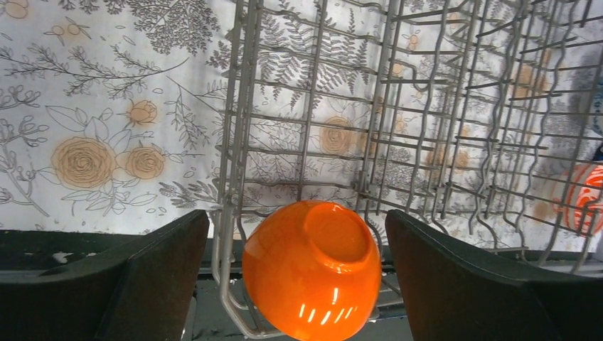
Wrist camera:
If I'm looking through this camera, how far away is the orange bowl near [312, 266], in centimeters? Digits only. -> 20.2
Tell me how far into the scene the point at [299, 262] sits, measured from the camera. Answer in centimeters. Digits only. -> 20.5
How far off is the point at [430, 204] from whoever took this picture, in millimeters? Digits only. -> 383
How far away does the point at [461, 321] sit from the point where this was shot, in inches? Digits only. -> 3.2
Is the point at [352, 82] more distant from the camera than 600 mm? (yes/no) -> no
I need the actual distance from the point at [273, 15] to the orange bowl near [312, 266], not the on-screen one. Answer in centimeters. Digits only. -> 20.6
